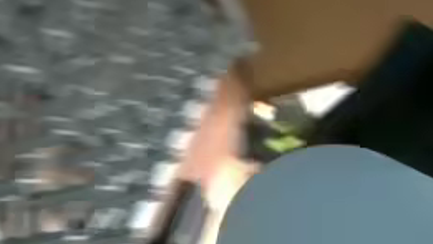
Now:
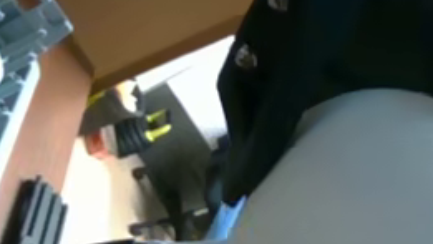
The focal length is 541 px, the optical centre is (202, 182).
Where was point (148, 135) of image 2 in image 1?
[279, 148]
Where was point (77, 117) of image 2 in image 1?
[234, 129]
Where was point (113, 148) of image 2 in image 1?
[243, 154]
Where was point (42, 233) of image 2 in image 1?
[191, 234]
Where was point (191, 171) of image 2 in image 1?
hidden
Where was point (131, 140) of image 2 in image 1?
[262, 149]
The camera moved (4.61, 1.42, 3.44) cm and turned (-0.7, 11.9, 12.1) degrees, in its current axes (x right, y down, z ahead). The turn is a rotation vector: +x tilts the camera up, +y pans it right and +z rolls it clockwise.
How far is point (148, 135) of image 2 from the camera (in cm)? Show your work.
In image 1: (279, 148)
Lens distortion: small
With the camera's turn undone = (279, 148) rotated by (0.7, -11.9, -12.1) degrees = (157, 138)
Disparity in x = 157 − 148 = 9 px, too small to triangulate
Depth by eye ≈ 267.3 cm
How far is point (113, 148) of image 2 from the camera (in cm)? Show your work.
In image 1: (243, 154)
Lens distortion: small
With the camera's turn undone = (243, 154) rotated by (0.7, -11.9, -12.1) degrees = (123, 151)
Disparity in x = 123 − 113 = 10 px
Pixels from centre = 123 − 202 = -79 px
Depth = (focal length × move right − pixels from centre × move ahead) ÷ disparity = (541 × 4.61 − (-79) × 3.44) ÷ 10 = (2494.01 − (-271.76)) ÷ 10 = 2765.77 ÷ 10 = 276.6 cm
